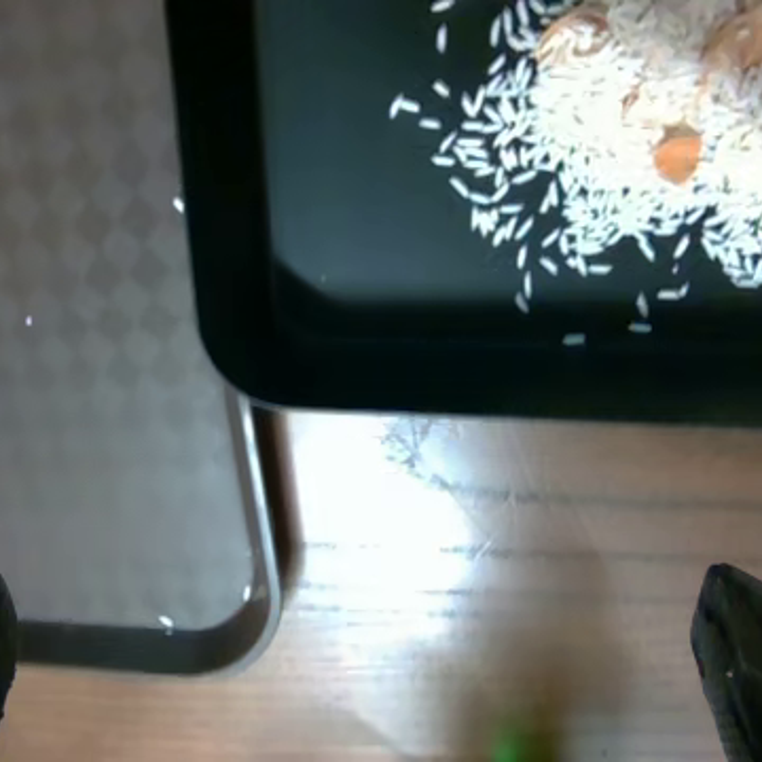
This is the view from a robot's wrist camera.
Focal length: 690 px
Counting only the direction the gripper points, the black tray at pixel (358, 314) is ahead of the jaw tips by 14.2 cm.
